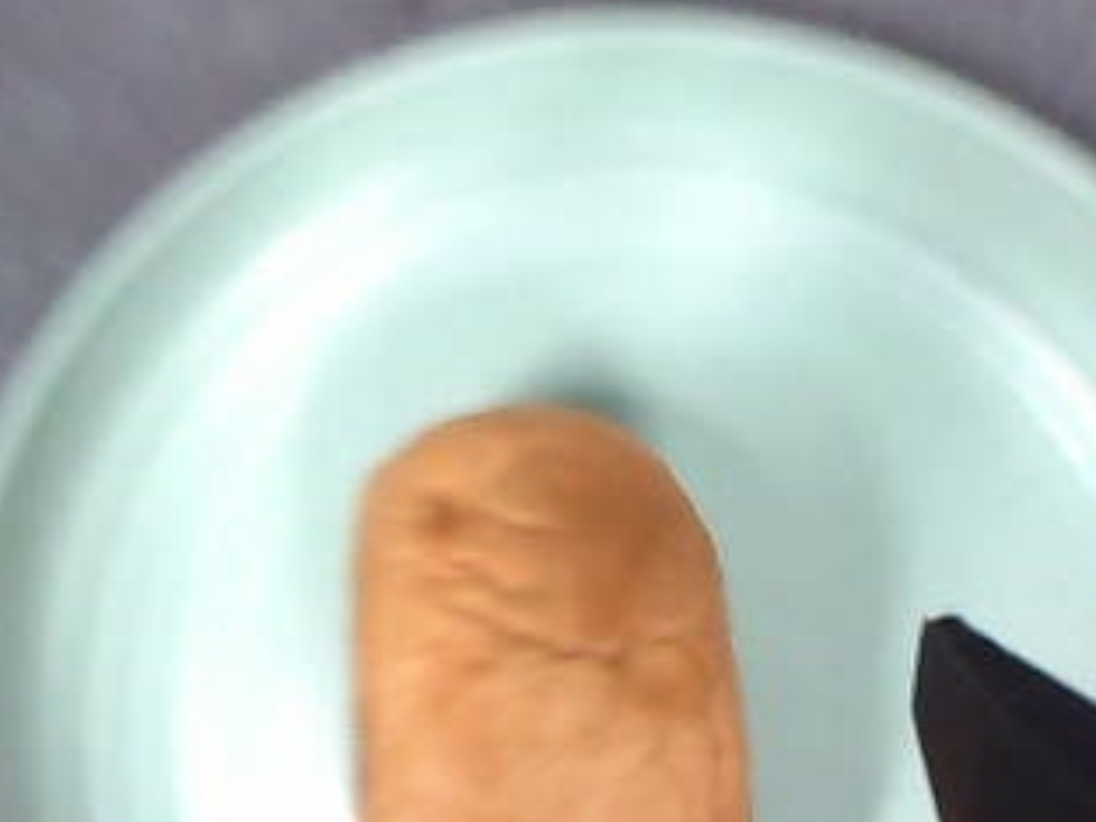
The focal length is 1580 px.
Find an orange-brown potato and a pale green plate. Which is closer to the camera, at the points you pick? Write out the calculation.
Orange-brown potato: pixel (551, 764), depth: about 18.6 cm
Pale green plate: pixel (1027, 334), depth: about 22.8 cm
Compare the depths: 18.6 < 22.8
Answer: orange-brown potato
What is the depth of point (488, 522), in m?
0.20
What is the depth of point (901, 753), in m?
0.23
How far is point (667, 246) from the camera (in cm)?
24.3
